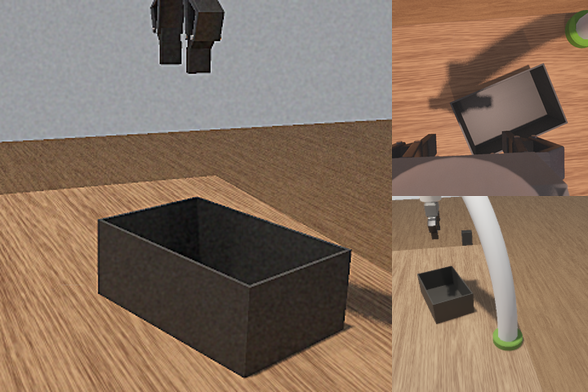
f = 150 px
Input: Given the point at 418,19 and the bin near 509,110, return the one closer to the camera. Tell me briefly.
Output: That would be the bin near 509,110.
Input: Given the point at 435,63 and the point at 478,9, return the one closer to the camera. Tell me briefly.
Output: That would be the point at 435,63.
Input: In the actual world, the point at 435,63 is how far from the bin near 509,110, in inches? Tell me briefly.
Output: About 8.8 inches.
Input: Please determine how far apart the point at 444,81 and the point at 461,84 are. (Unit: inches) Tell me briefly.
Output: That's roughly 1.7 inches.
